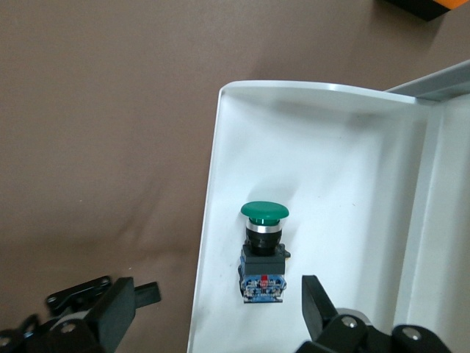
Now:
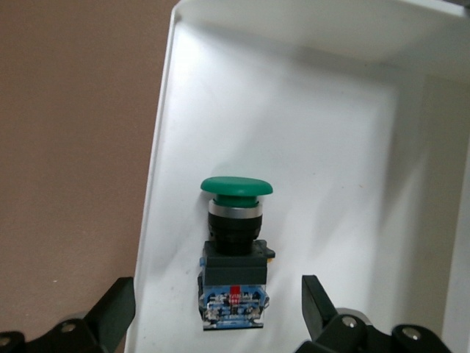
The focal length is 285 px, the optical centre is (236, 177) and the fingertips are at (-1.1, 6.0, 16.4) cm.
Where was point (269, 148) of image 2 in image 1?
[286, 180]
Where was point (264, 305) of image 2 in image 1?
[283, 288]
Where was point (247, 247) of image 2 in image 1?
[272, 250]
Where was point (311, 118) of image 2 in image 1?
[317, 157]
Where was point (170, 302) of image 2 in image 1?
[219, 285]
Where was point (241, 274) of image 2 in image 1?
[268, 268]
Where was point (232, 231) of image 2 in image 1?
[262, 240]
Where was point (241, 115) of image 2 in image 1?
[268, 157]
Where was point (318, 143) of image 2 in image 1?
[322, 174]
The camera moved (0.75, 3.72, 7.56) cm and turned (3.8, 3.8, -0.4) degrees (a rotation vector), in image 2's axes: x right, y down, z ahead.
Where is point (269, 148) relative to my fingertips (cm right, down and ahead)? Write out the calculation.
In image 1: (286, 180)
Lens distortion: small
With the camera's turn undone = (286, 180) rotated by (-3.8, -3.8, 0.4) degrees = (267, 199)
Disparity in y = 199 - 148 = 51 px
Pixels from centre = 199 - 177 = 22 px
Depth = (focal length * move down - pixels from centre * move ahead) / disparity = (285 * 3.72 - 22 * 7.56) / 51 = (1060.2 - 166.32) / 51 = 893.88 / 51 = 17.5 cm
Right of the camera = (x - centre x) * depth / focal length = (269 - 236) * 17.5 / 285 = 2.0 cm
Down from the camera = (y - centre y) * depth / focal length = (148 - 177) * 17.5 / 285 = -1.8 cm
From the fingertips = (right, down, depth) - fingertips = (2.0, -1.8, 17.5) - (-1.1, 6.0, 16.4) = (3.1, -7.8, 1.1) cm
Would the fingertips close on that exact spot? no
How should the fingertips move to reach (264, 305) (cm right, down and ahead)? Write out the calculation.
In image 1: (283, 288)
Lens distortion: small
With the camera's turn undone = (283, 288) rotated by (-3.8, -3.8, 0.4) degrees = (264, 310)
Disparity in y = 310 - 305 = 5 px, too small to triangulate
Depth by eye: about 15.2 cm
Right of the camera = (x - centre x) * depth / focal length = (264 - 236) * 15.2 / 285 = 1.5 cm
Down from the camera = (y - centre y) * depth / focal length = (305 - 177) * 15.2 / 285 = 6.8 cm
From the fingertips = (right, down, depth) - fingertips = (1.5, 6.8, 15.2) - (-1.1, 6.0, 16.4) = (2.6, 0.8, -1.2) cm
Would the fingertips close on that exact spot? maybe
